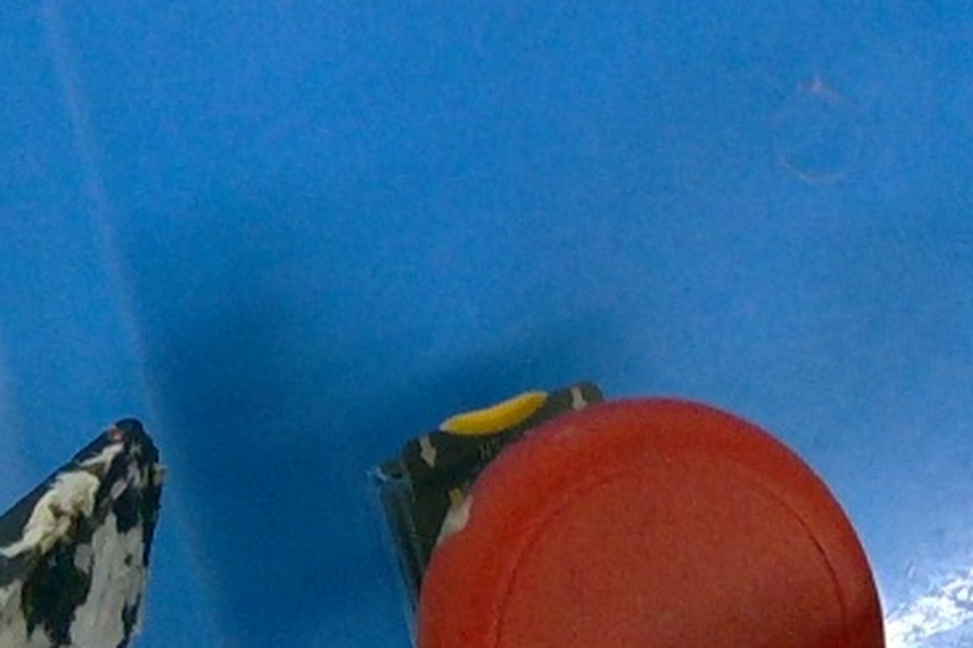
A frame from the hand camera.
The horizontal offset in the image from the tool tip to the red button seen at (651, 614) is 0.2 centimetres right.
